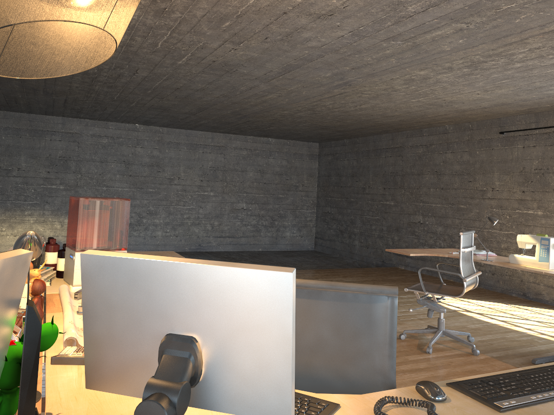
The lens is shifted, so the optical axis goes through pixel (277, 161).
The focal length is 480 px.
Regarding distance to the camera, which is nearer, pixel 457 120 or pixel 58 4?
pixel 58 4

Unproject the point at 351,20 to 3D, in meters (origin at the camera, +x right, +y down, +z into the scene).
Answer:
(0.53, -1.00, 3.40)

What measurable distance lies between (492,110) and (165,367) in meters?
6.43

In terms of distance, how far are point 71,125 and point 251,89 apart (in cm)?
499

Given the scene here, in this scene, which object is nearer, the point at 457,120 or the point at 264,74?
the point at 264,74

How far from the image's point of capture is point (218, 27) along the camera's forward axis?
3670mm

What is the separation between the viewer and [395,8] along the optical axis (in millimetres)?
3139

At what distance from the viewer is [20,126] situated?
29.1 feet

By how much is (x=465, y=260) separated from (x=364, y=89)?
2313 mm

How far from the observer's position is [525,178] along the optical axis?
656 cm

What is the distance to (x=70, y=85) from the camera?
20.2 ft

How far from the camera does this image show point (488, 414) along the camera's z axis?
1.21m

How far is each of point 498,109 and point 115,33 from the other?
19.9ft

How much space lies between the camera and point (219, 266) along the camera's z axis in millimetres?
946

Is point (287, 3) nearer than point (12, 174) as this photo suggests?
Yes

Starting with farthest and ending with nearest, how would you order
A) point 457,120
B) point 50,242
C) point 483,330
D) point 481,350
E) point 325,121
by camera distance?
point 325,121, point 457,120, point 483,330, point 481,350, point 50,242

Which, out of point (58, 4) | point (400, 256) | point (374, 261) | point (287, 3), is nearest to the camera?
point (58, 4)

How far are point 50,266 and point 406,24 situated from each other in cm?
284

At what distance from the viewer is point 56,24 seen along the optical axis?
62.9 inches

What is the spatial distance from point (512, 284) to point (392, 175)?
304 cm

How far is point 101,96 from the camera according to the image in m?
6.86

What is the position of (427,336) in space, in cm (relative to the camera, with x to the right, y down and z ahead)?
(140, 163, 445)

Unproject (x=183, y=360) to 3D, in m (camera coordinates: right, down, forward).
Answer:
(-0.19, 0.40, 0.96)
